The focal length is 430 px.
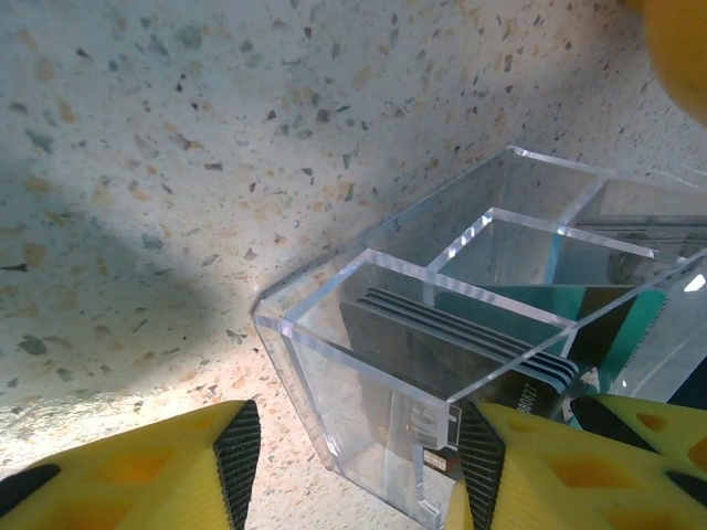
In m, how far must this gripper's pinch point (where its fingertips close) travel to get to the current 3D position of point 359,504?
0.165

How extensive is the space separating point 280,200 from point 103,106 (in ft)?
0.121

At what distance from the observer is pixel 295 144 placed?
86mm

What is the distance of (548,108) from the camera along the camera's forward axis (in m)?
0.137

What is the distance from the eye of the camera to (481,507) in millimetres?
79

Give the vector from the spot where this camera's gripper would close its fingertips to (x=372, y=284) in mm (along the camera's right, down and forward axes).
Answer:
(4, -29, 21)

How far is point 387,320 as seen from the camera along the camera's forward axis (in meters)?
0.104

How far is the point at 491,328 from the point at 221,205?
0.067 meters

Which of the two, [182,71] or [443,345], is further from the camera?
[443,345]

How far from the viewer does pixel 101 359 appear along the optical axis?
0.084 meters

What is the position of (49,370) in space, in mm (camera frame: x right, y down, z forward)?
(-56, 19, 78)

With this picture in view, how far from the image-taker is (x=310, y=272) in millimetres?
108

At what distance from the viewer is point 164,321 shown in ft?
0.290

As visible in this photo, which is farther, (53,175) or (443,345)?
(443,345)

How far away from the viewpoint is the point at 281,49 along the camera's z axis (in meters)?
0.074

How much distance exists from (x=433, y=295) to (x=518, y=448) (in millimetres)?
48

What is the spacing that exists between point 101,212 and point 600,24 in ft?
0.481

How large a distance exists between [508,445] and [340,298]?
0.054m

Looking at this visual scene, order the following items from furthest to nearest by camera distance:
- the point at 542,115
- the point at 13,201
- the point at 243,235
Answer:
the point at 542,115 → the point at 243,235 → the point at 13,201

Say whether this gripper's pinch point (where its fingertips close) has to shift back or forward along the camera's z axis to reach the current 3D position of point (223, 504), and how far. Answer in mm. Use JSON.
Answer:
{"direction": "back", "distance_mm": 22}

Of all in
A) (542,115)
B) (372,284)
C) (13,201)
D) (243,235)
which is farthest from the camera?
(542,115)

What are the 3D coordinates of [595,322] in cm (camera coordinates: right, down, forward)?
(5.8, 1.4, 10.2)

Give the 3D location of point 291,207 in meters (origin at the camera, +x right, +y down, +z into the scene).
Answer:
(-0.014, -0.012, 0.093)

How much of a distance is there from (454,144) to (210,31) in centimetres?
7.2

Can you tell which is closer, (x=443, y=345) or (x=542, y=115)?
(x=443, y=345)

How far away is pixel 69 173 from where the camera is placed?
6.4 centimetres

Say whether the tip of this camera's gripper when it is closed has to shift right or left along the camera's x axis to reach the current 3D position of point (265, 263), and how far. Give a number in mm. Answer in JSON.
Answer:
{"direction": "left", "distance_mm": 21}
